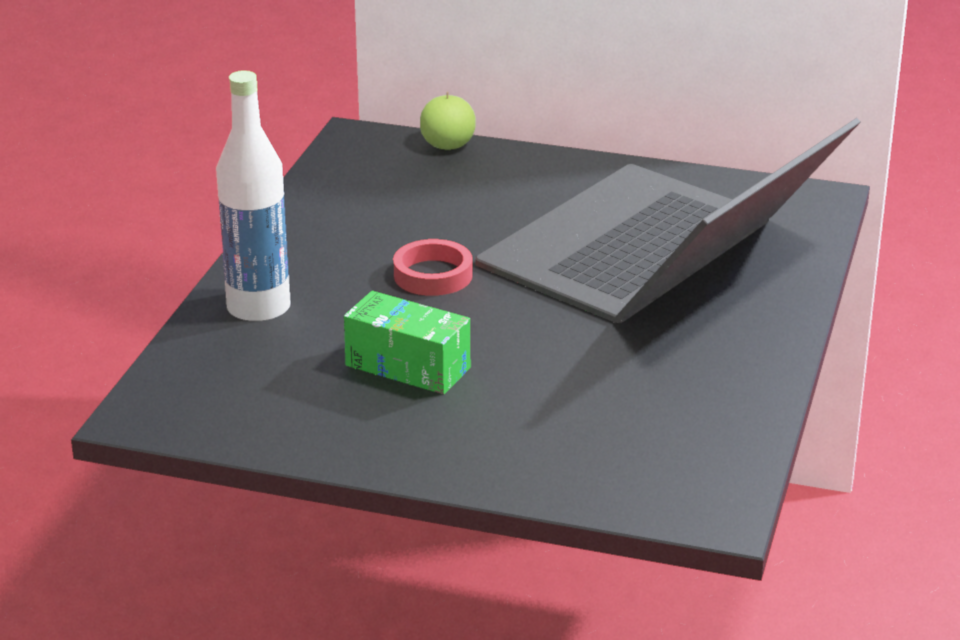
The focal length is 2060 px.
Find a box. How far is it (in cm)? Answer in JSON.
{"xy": [407, 342], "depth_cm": 231.1}
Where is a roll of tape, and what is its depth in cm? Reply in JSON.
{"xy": [432, 280], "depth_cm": 249.7}
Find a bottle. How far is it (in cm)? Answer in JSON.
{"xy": [251, 212], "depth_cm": 238.3}
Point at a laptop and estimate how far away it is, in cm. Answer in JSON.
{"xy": [638, 234], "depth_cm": 261.0}
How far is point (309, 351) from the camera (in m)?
2.401
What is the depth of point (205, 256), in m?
3.812
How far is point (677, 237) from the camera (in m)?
2.603
